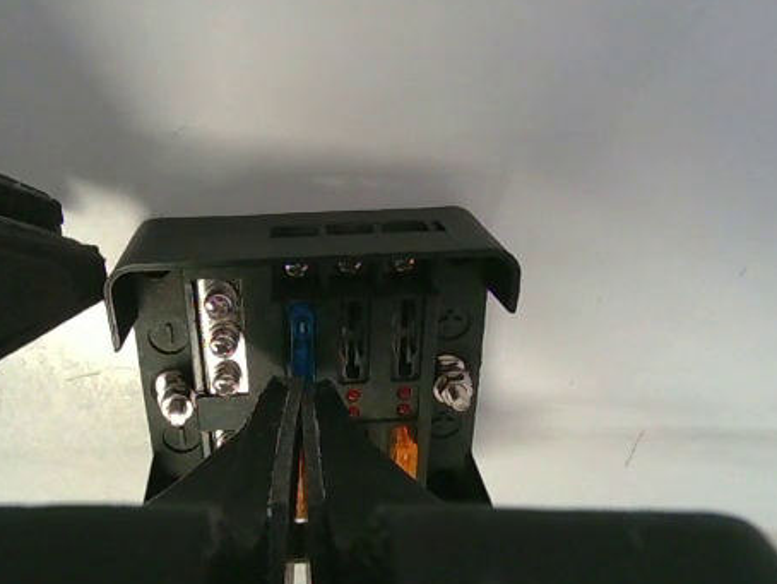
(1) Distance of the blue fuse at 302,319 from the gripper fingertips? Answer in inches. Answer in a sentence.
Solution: Measured at the fingertips, my distance to the blue fuse at 302,319 is 0.7 inches.
